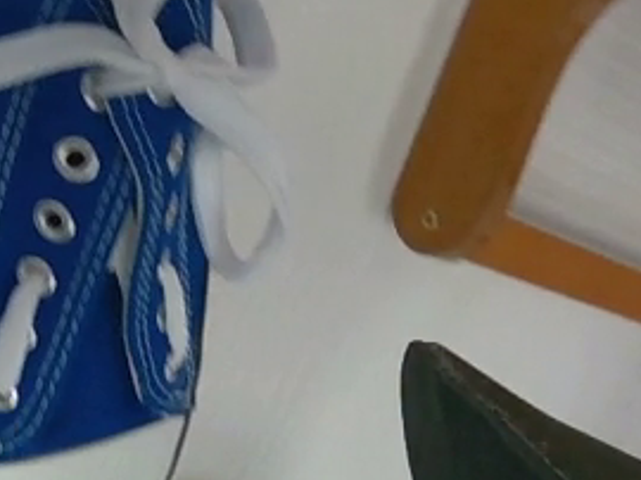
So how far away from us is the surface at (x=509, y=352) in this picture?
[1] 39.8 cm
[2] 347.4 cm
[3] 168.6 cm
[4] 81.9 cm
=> 1
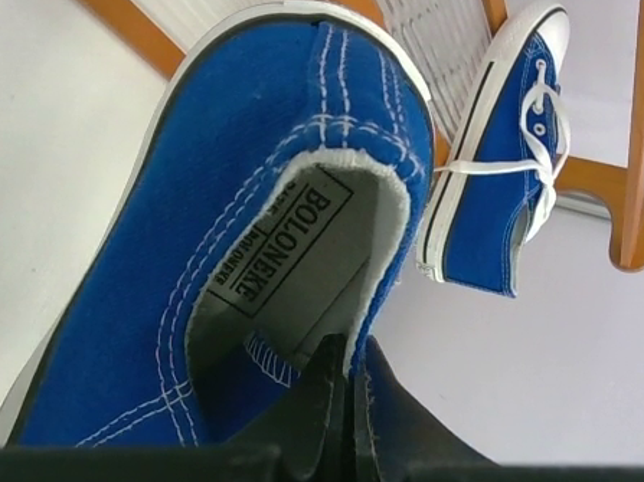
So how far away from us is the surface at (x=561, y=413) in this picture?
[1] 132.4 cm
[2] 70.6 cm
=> 2
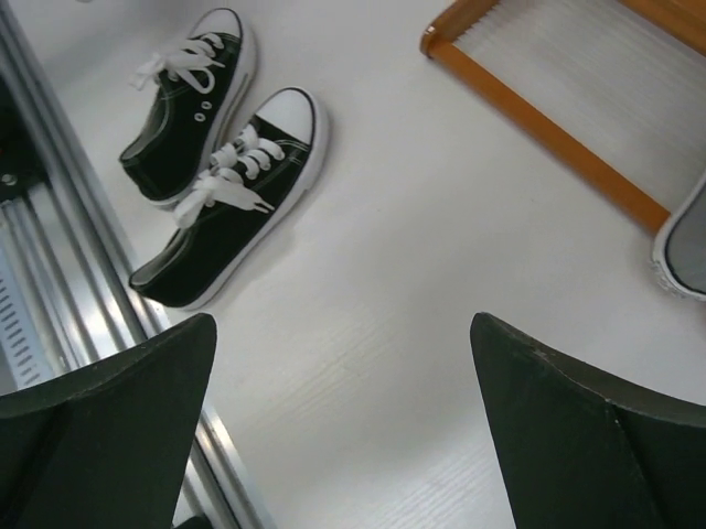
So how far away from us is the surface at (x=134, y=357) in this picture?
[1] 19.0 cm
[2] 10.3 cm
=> 2
